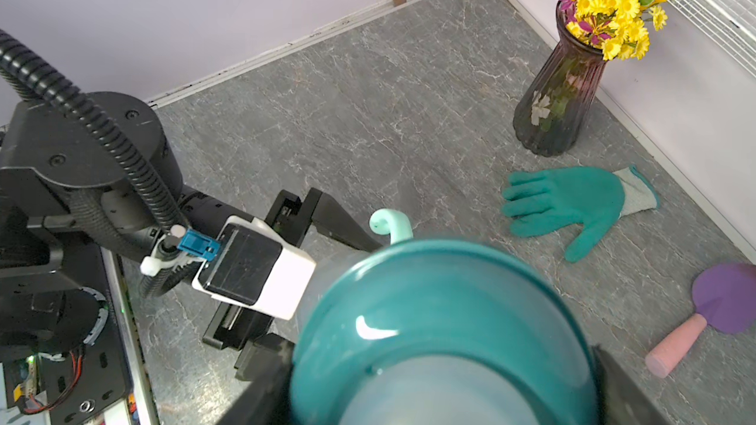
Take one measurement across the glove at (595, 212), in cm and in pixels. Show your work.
True size ≈ 21.0 cm
Opposite edges: (514, 219), (657, 207)
Apparent size = √((657 - 514)² + (219 - 207)²) = 144 px
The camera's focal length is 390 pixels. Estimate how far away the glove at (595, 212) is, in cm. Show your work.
Depth = focal length × true size / apparent size = 390 × 21.0 / 144 = 56.9 cm
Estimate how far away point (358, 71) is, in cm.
65.0
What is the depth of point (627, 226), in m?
0.554
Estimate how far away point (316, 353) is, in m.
0.080
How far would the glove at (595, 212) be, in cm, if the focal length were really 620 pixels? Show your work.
Depth = focal length × true size / apparent size = 620 × 21.0 / 144 = 90.4 cm
